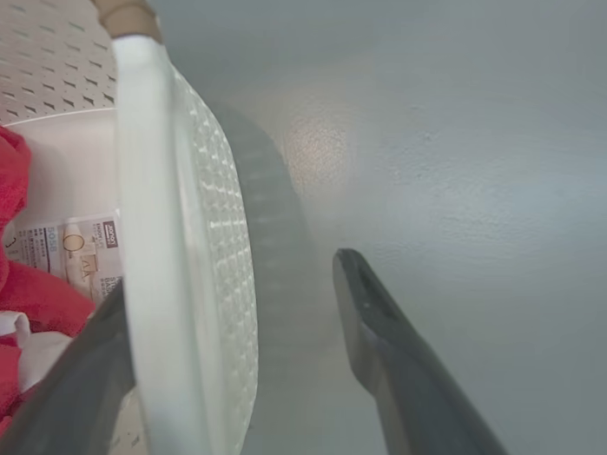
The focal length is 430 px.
If you measured from the camera, how much farther would the surface at (574, 68) be than the surface at (59, 56)? Report lengths in meters. Leave out the unit.
0.068

What is the depth value of the surface at (327, 64)? Report lengths in meters. Leave out the unit.
0.247

I'd like the distance from the camera to the surface at (457, 246). Report lengths in meters. Leave out the unit.
0.243

Would you say the surface at (326, 115) sits under 0.4 meters away from the camera? Return a boolean.
True

How far into the scene is the surface at (547, 16), counting from the camera? Report lengths in meters. Leave out the unit.
0.254

Length of the straight line joining the surface at (574, 68) and the surface at (457, 246)? Report lengths in meters. Leave out the unit.
0.115

